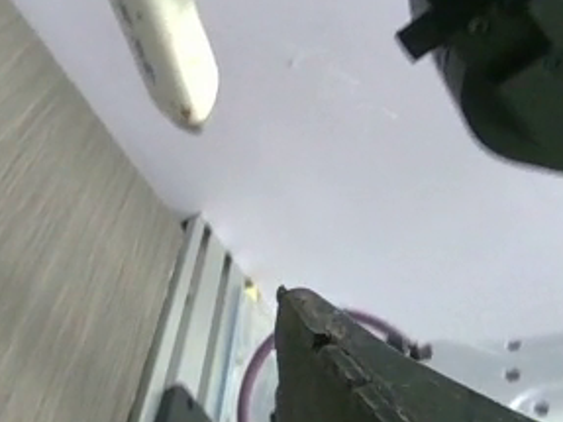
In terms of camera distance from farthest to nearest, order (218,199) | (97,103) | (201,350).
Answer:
1. (218,199)
2. (97,103)
3. (201,350)

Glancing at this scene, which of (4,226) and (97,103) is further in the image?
(97,103)

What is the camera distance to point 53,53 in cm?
59.7

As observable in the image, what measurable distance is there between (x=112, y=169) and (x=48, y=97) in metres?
0.07

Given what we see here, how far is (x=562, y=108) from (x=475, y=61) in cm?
2.5

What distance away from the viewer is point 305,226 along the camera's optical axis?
684 millimetres

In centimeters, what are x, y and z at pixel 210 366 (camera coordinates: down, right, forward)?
(10.5, -4.9, 57.4)

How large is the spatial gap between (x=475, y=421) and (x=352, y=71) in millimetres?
546

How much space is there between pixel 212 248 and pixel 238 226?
0.03 metres

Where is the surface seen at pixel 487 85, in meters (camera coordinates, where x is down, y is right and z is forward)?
(-0.033, 0.052, 0.233)

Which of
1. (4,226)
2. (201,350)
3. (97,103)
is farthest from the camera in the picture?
(97,103)

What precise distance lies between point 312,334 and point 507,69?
0.13 metres

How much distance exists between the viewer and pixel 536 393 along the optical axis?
369mm

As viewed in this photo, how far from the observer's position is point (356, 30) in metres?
0.61

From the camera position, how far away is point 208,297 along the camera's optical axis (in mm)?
624

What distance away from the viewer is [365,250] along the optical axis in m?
0.69

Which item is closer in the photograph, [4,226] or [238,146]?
[4,226]

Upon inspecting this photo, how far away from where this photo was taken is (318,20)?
604 mm

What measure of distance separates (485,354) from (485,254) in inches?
12.16

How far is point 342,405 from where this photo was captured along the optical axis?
0.10 meters

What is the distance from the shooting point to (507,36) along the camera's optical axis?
0.23 metres

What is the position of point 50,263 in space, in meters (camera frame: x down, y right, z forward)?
(0.029, -0.128, 0.453)
